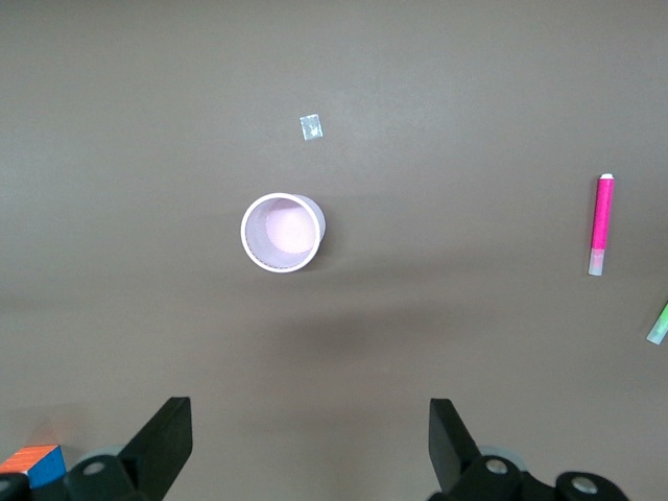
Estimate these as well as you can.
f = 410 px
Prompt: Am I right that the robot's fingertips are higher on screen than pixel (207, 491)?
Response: Yes.

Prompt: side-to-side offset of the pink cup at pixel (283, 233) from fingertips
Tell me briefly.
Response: Roughly 6.3 cm to the left for the pink cup at pixel (283, 233).

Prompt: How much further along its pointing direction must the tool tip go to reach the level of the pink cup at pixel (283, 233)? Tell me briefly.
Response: Roughly 38.5 cm ahead of the tips.

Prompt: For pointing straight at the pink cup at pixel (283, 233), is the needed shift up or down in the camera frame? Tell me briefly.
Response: Go up to aim at the pink cup at pixel (283, 233).

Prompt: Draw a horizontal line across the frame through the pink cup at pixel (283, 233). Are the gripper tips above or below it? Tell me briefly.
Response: In the frame, the gripper tips are below the pink cup at pixel (283, 233).

